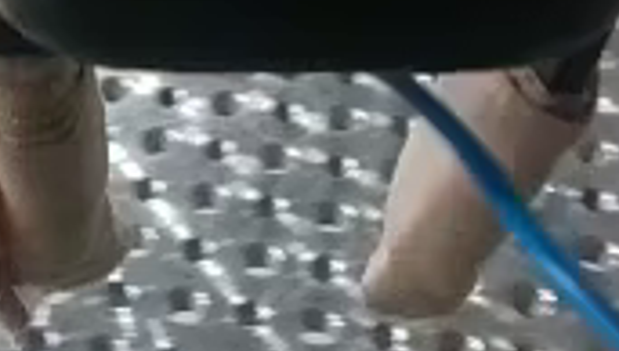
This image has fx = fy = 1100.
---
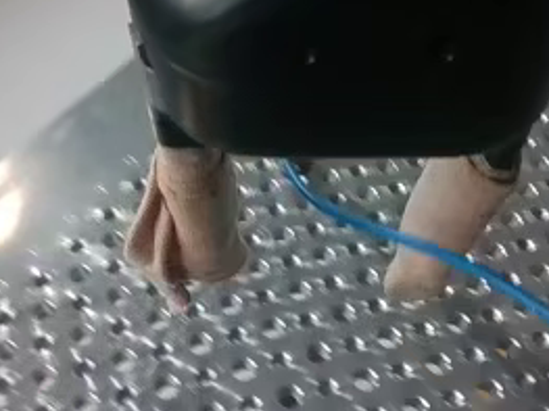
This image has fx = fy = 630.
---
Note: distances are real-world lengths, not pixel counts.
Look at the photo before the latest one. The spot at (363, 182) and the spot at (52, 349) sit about 8 cm from each other.
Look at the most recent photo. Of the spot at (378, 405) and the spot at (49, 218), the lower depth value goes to the spot at (378, 405).
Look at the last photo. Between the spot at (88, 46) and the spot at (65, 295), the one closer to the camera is the spot at (65, 295).
